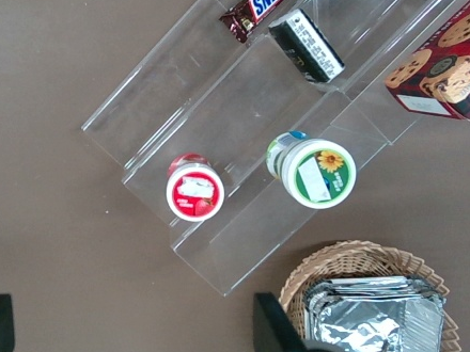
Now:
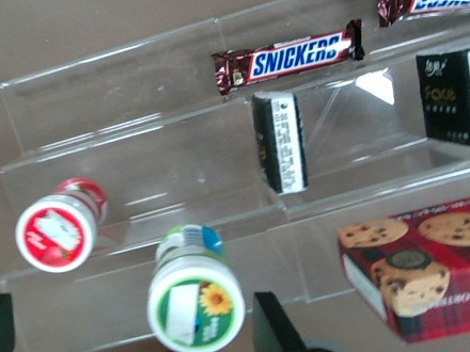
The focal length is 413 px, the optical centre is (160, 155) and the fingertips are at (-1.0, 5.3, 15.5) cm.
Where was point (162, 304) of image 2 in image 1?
[298, 182]
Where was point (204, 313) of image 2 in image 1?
[328, 172]
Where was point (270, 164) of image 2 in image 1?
[310, 65]
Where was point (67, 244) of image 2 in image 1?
[207, 194]
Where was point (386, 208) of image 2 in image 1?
[408, 47]
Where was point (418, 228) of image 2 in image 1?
[438, 45]
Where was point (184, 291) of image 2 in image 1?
[307, 166]
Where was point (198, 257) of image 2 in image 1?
[301, 143]
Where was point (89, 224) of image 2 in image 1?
[213, 172]
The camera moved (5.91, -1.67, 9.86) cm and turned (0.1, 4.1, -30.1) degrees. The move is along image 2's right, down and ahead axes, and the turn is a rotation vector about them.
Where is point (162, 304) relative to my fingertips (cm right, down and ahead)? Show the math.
Same point in image 1: (298, 182)
Lens distortion: small
Corrected for the turn = (298, 182) rotated by (-0.1, -4.1, 30.1) degrees = (236, 239)
Disparity in x = 236 − 162 = 74 px
Pixels from centre = 236 − 160 = 76 px
Depth = (focal length × move right − pixels from centre × move ahead) / disparity = (413 × 5.91 − 76 × 9.86) / 74 = (2440.83 − 749.36) / 74 = 1691.47 / 74 = 22.9 cm
Right of the camera = (x − centre x) × depth / focal length = (162 − 160) × 22.9 / 413 = 0.1 cm
Down from the camera = (y − centre y) × depth / focal length = (304 − 155) × 22.9 / 413 = 8.3 cm
From the fingertips = (right, down, depth) − fingertips = (0.1, 8.3, 22.9) − (-1.0, 5.3, 15.5) = (1.1, 3.0, 7.4) cm
Would the fingertips close on that exact spot? no
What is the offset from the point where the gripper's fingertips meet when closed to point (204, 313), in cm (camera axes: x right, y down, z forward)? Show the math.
Same point in image 1: (328, 172)
Lens distortion: small
Corrected for the turn = (328, 172) rotated by (-0.1, -4.1, 30.1) degrees = (265, 245)
Disparity in y = 245 − 313 = -68 px
Pixels from centre = 245 − 155 = 90 px
Depth = (focal length × move down − pixels from centre × move ahead) / disparity = (413 × (-1.67) − 90 × 9.86) / (-68) = (-689.71 − 887.4) / (-68) = -1577.11 / (-68) = 23.2 cm
Right of the camera = (x − centre x) × depth / focal length = (204 − 160) × 23.2 / 413 = 2.5 cm
Down from the camera = (y − centre y) × depth / focal length = (313 − 155) × 23.2 / 413 = 8.9 cm
From the fingertips = (right, down, depth) − fingertips = (2.5, 8.9, 23.2) − (-1.0, 5.3, 15.5) = (3.5, 3.6, 7.7) cm
Would the fingertips close on that exact spot? no
